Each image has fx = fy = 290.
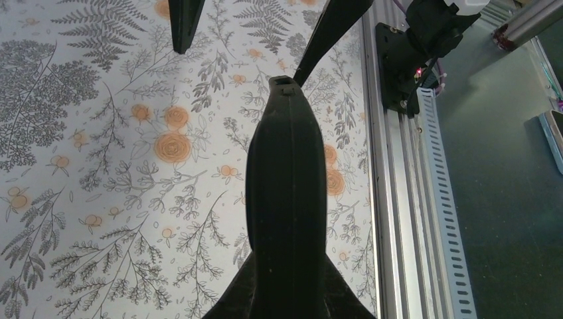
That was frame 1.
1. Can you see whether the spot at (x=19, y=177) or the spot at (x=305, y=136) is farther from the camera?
The spot at (x=19, y=177)
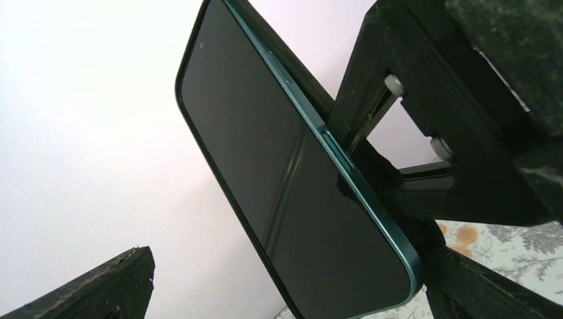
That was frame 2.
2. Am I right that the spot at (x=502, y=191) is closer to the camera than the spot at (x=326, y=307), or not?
Yes
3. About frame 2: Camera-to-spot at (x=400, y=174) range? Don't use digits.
Ten centimetres
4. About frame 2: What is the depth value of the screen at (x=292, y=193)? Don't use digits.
Twelve centimetres
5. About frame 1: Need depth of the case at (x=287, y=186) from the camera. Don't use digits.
Six centimetres
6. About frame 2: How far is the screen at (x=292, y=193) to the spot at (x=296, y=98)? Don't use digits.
Four centimetres
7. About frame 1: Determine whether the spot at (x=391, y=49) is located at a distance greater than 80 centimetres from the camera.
No
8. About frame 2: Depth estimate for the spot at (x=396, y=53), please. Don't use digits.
Seven centimetres
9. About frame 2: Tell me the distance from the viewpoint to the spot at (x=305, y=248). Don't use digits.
Twelve centimetres
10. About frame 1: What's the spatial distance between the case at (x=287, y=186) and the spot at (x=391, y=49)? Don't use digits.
Fifty-two centimetres
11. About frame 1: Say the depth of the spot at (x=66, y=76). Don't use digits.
Thirty-two centimetres
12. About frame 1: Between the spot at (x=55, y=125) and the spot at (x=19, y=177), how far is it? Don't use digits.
Six centimetres
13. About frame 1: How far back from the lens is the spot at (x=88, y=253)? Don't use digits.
Twenty-six centimetres
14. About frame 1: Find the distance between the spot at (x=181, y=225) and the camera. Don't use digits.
Thirty centimetres
